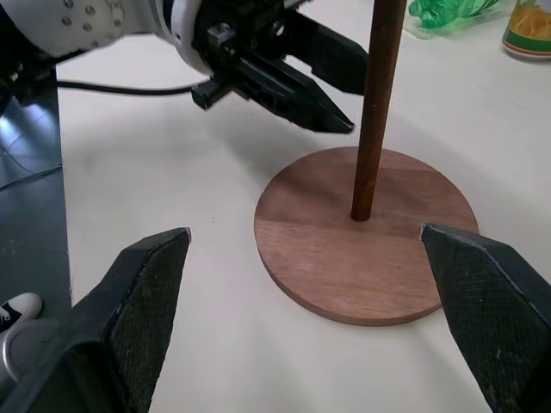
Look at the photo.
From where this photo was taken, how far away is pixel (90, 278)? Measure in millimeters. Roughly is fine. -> 221
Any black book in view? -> No
